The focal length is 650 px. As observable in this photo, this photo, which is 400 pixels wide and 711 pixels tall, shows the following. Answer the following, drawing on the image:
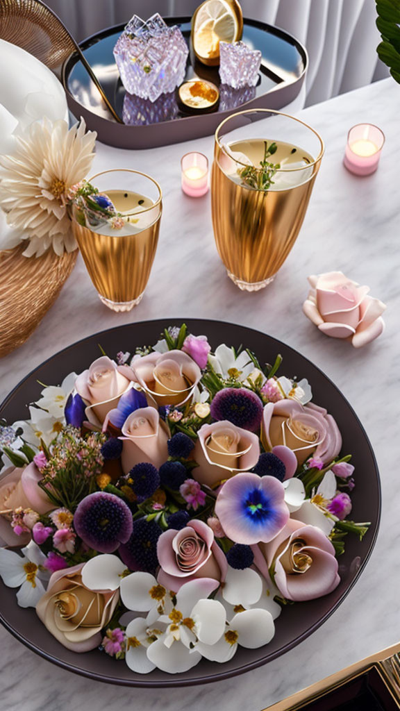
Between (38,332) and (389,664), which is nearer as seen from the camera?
(389,664)

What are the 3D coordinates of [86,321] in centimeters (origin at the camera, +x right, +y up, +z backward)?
(-11, 3, -65)

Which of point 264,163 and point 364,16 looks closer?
point 264,163

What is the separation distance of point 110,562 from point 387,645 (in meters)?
0.22

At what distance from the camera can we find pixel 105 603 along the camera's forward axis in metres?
0.42

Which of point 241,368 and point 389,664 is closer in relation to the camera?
point 389,664

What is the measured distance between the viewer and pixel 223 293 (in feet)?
2.19

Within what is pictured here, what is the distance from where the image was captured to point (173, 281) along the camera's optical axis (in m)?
0.68

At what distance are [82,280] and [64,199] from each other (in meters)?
0.13

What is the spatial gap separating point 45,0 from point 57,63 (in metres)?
0.30

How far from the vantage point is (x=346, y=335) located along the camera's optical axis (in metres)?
0.62

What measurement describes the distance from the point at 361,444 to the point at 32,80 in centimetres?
46

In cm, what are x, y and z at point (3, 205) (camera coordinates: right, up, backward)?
(-16, 13, -54)

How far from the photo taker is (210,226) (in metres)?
0.72

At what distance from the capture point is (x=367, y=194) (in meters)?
0.75

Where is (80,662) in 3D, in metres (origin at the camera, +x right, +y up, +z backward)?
(-0.08, -0.20, -0.42)

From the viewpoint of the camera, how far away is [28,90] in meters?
0.62

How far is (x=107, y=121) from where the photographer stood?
0.77m

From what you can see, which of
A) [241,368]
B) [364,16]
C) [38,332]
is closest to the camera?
[241,368]

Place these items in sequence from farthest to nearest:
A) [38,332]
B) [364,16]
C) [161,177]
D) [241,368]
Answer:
1. [364,16]
2. [161,177]
3. [38,332]
4. [241,368]

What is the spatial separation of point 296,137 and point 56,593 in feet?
1.40

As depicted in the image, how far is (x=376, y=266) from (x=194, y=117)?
0.93 feet

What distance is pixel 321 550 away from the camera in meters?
0.42
